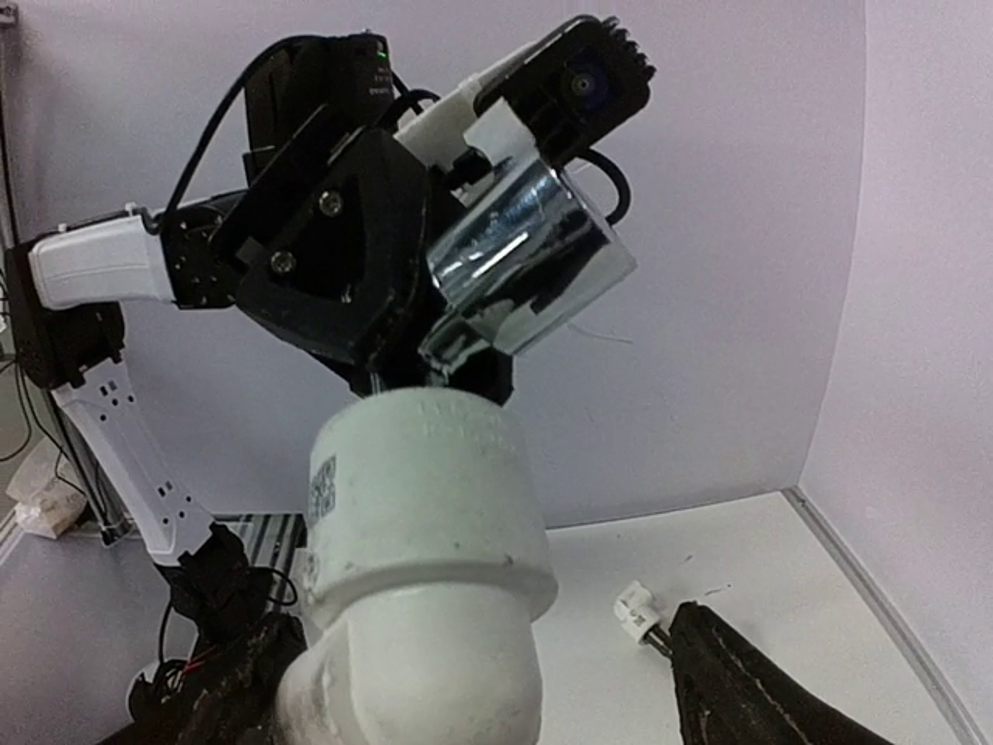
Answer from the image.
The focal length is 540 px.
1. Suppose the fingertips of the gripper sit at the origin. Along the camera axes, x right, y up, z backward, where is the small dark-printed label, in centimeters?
-2.5, 3.6, 2.3
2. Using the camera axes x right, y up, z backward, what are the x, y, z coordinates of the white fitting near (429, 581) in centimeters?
-0.7, -2.5, -6.1
